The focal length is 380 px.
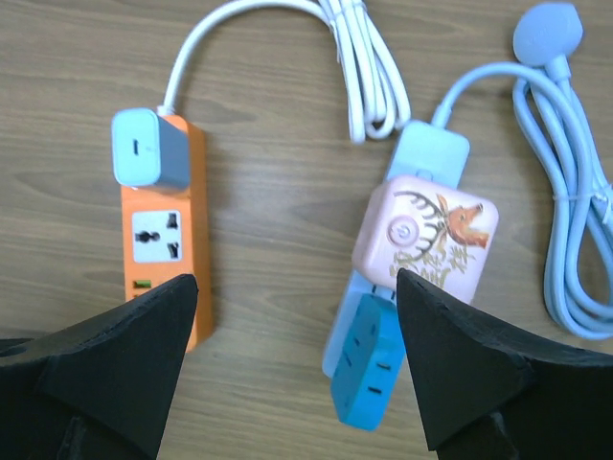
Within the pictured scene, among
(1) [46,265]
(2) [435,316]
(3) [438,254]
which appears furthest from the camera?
(1) [46,265]

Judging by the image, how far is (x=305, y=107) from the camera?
27.3 centimetres

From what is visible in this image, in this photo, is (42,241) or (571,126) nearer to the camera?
(571,126)

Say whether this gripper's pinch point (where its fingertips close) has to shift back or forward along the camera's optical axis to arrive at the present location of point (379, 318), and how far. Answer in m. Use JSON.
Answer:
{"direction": "forward", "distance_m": 0.039}

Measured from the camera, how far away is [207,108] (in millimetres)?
279

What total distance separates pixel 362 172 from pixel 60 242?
0.770 feet

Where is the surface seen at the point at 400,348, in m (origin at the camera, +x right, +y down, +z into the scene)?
(0.045, 0.056, 0.183)

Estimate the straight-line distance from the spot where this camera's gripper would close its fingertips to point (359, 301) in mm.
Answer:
102

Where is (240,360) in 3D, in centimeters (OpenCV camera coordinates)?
(-4.9, 9.3, 27.5)

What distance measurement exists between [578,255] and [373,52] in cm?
19.5

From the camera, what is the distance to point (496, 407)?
7.2 centimetres

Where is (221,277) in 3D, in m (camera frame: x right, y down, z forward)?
(-0.063, 0.033, 0.277)

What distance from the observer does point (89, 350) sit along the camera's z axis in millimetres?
79

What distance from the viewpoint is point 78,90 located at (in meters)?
0.287

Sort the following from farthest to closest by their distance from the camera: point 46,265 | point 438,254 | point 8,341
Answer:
point 46,265
point 8,341
point 438,254

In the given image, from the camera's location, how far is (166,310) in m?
0.120

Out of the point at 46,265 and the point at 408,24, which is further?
the point at 46,265

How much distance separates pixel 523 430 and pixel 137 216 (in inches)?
9.60

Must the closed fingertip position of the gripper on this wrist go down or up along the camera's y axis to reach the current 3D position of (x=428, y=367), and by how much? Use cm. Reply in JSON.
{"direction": "down", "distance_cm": 2.1}

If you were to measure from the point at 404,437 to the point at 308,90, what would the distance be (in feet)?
0.841

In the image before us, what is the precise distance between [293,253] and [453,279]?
12.3cm

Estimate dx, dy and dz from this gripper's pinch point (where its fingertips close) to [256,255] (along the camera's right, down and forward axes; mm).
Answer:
(-33, -3, 126)

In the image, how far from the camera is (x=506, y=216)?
0.261 metres

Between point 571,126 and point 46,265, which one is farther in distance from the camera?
point 46,265

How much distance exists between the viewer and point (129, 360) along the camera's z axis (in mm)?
96

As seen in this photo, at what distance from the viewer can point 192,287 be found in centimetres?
15.1

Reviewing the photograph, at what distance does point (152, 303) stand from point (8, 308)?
26.2 centimetres
